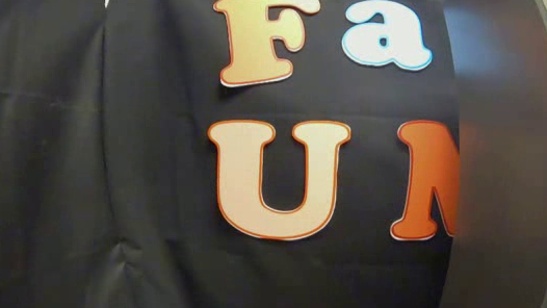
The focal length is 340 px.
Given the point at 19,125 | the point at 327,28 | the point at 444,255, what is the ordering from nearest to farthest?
the point at 19,125
the point at 444,255
the point at 327,28

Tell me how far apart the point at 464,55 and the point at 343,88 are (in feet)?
0.994

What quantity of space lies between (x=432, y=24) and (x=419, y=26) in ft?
0.134

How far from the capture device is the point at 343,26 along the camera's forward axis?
0.791 m

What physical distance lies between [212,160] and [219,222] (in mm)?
170

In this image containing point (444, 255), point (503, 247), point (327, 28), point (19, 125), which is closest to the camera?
point (503, 247)

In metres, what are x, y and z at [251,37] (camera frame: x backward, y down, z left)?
(-0.809, -0.341, 0.052)

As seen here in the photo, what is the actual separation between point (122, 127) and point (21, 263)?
457mm

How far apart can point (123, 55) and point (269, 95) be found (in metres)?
0.420

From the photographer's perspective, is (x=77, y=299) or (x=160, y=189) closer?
(x=77, y=299)

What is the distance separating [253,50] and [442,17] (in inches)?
21.04

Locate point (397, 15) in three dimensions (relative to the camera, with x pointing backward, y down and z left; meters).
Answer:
(-0.778, -0.425, -0.338)

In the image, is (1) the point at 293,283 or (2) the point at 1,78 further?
(1) the point at 293,283

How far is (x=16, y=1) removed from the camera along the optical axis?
446 mm

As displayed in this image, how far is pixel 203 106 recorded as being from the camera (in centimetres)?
80.2

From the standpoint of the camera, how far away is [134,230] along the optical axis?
72.8 cm

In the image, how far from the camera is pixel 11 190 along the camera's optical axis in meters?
0.447

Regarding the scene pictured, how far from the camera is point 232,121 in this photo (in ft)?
2.566

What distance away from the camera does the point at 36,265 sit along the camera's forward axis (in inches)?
18.48

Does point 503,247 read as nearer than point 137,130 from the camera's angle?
Yes

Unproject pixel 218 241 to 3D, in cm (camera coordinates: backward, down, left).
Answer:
(-78.1, 24.5, 13.3)

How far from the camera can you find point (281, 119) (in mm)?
769

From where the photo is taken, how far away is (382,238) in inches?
28.03
